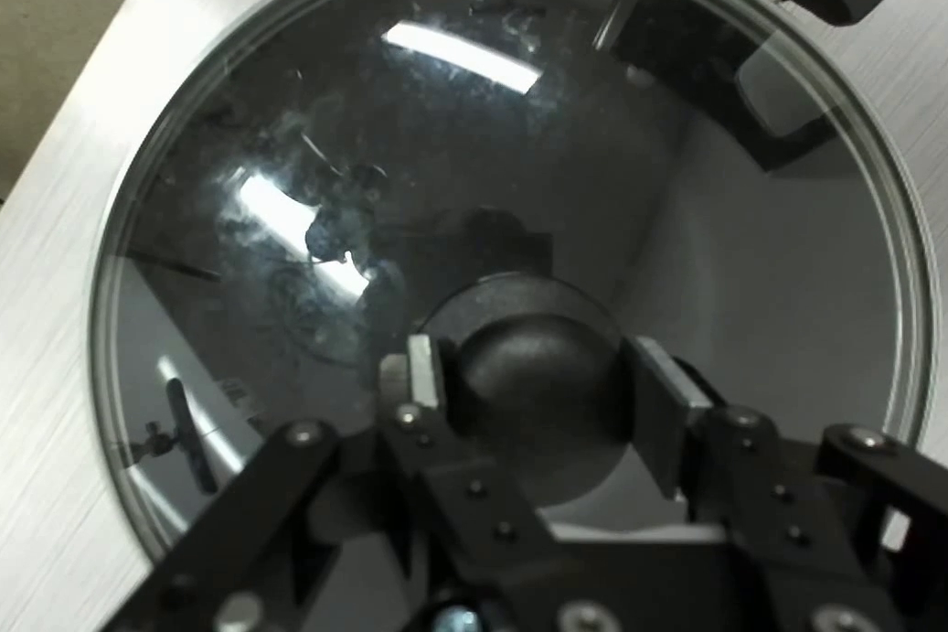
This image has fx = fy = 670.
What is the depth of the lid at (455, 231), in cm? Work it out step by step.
True span ≈ 24.9 cm
Edges: (96, 287), (895, 163)
Apparent span = √((895 − 96)² + (287 − 163)²) = 809 px
Depth = focal length × true span / apparent span = 670 × 24.9 / 809 = 20.6 cm
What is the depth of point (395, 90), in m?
0.203
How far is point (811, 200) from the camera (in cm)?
20.8
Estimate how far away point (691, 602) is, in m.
0.086
